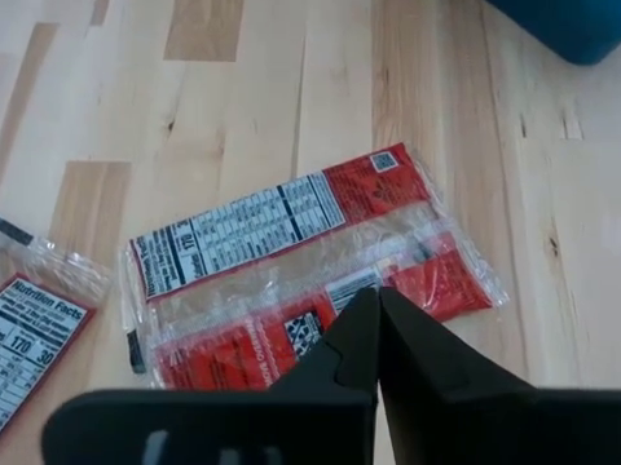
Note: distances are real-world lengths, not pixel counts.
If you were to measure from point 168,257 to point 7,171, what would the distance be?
0.372 feet

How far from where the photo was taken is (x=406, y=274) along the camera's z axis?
215mm

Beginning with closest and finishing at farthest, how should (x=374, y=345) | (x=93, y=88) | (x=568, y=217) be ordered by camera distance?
(x=374, y=345), (x=568, y=217), (x=93, y=88)

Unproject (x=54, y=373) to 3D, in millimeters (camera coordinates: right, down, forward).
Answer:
(-122, 68, 205)

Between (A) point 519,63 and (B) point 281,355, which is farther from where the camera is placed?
(A) point 519,63

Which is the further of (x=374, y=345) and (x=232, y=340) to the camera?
(x=232, y=340)

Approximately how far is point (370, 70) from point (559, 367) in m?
0.204

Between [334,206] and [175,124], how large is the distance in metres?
0.110

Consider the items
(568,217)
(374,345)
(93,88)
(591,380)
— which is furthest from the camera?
(93,88)

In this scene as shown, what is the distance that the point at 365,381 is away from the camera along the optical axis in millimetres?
60

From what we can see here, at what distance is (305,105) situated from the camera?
0.849 ft

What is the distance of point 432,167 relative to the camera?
0.795 feet

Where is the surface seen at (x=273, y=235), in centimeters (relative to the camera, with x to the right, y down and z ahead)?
(-1.9, 0.2, 22.3)

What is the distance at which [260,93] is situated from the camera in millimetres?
263

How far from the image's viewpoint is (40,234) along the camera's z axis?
23.2 centimetres

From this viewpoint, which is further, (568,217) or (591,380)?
(568,217)

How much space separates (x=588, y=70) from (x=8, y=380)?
14.76 inches

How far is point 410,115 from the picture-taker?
255 mm

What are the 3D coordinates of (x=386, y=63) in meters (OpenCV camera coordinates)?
(0.050, -0.110, 0.270)

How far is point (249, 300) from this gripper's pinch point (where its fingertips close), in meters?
0.115

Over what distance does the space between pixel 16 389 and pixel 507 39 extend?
34.7cm

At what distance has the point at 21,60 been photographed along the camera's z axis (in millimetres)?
276

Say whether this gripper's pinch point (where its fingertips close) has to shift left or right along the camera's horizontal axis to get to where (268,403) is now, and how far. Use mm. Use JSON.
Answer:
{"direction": "left", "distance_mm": 20}

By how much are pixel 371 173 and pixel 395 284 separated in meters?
0.065

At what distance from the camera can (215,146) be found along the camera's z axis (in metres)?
0.250

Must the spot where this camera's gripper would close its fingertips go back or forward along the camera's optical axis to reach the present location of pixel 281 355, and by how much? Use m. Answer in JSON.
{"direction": "forward", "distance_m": 0.092}

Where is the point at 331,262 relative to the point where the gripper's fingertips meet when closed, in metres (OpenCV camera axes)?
(-0.005, -0.003, 0.113)
